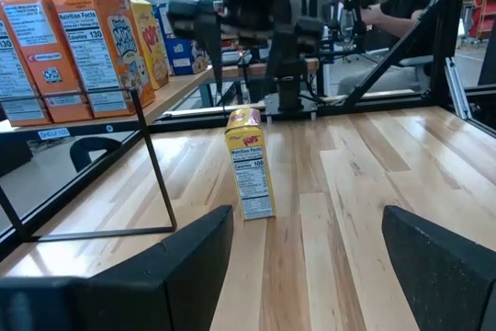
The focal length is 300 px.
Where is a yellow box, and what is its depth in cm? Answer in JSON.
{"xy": [244, 136], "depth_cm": 33.2}
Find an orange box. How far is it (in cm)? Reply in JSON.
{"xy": [32, 18], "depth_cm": 27.8}
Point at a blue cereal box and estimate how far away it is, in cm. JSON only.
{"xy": [187, 58], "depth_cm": 56.0}
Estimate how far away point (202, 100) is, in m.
1.841
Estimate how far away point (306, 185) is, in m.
0.453
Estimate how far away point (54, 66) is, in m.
0.298
